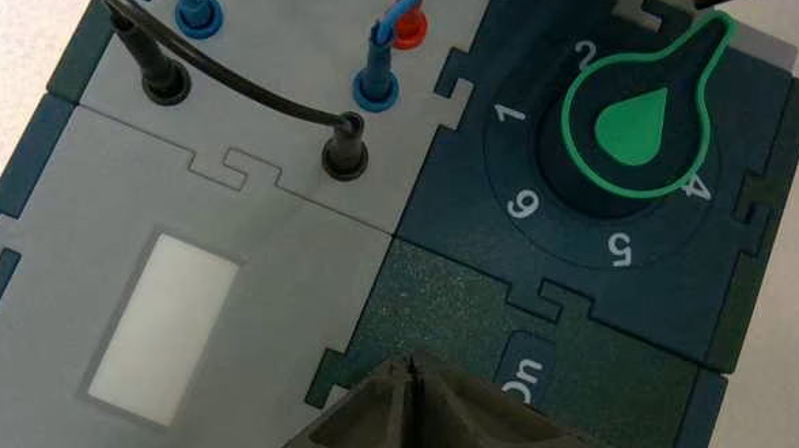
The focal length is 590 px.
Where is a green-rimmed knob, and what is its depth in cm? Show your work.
Location: (632, 107)
Edge pixels: (568, 90), (709, 127)
Size in the image = sqrt((709 - 568)**2 + (127 - 90)**2) = 146 px
Physical size ~ 4.0 cm
Depth = focal length * physical size / size in the image = 590 * 4.0 / 146 = 16.2 cm
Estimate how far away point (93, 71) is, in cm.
17.1
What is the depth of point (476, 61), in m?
0.180
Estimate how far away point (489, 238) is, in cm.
17.4
